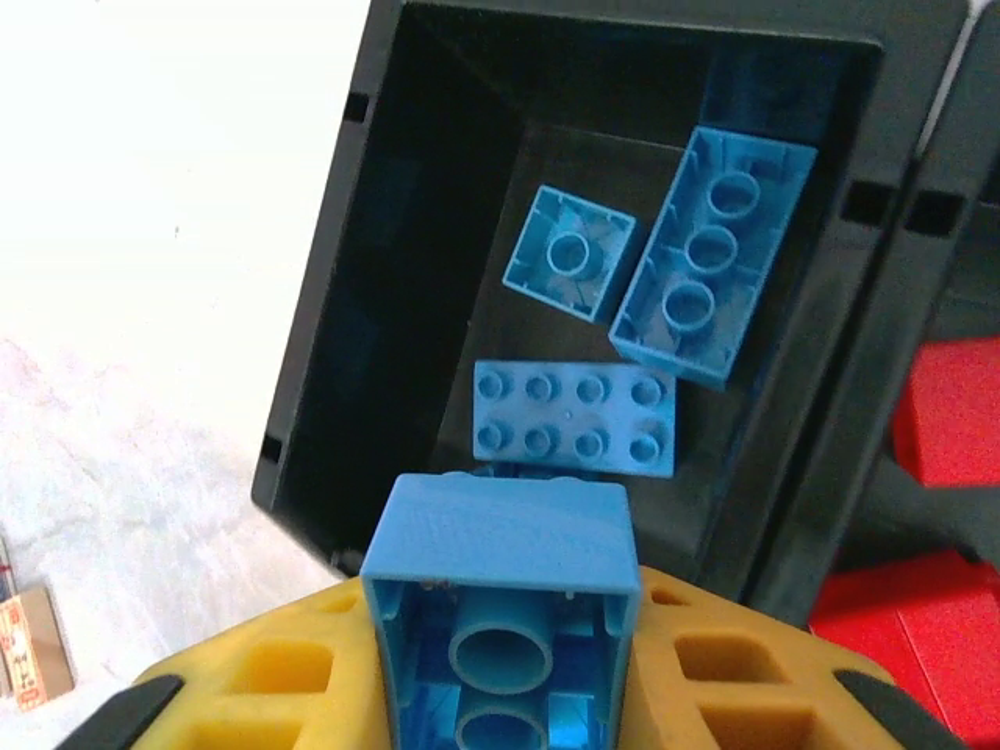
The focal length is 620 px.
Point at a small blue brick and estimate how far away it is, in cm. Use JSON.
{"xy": [578, 249], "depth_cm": 18.7}
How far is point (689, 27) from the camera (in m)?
0.115
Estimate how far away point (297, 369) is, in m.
0.158
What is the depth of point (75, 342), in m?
0.328
